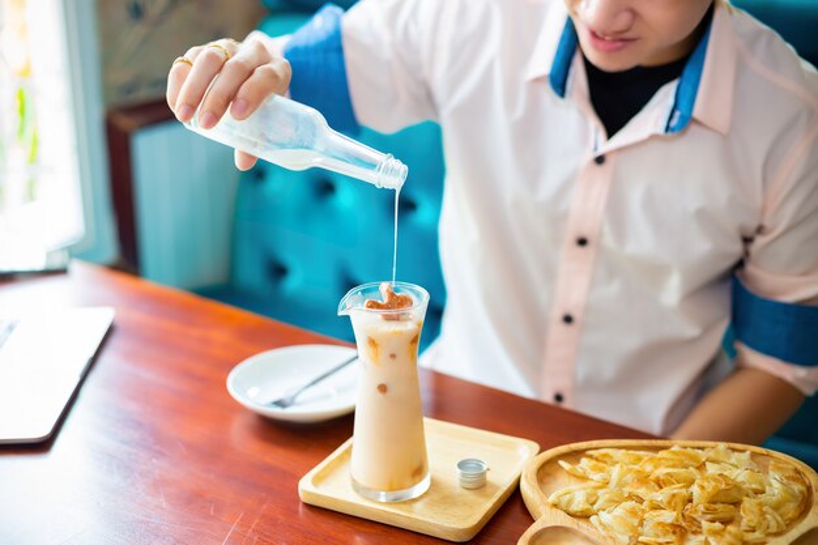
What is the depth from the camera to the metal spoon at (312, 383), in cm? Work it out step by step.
Opposite edges: (270, 406), (358, 356)
Real size across the line of sight ≈ 12.7 cm
Apparent size = sqrt((358 - 270)^2 + (406 - 356)^2) = 101 px
Focal length ≈ 950 px
Distance from the camera = focal length * real size / apparent size = 950 * 12.7 / 101 = 119.5 cm
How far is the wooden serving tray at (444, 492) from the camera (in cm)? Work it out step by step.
Opposite edges: (298, 494), (538, 445)
Real size across the line of sight ≈ 25.8 cm
Apparent size = sqrt((538 - 298)^2 + (494 - 445)^2) = 245 px
Distance from the camera = focal length * real size / apparent size = 950 * 25.8 / 245 = 100.0 cm
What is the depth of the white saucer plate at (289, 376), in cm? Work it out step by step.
Opposite edges: (225, 383), (357, 383)
Real size across the line of sight ≈ 17.0 cm
Apparent size = 357 - 225 = 132 px
Distance from the camera = focal length * real size / apparent size = 950 * 17.0 / 132 = 122.3 cm
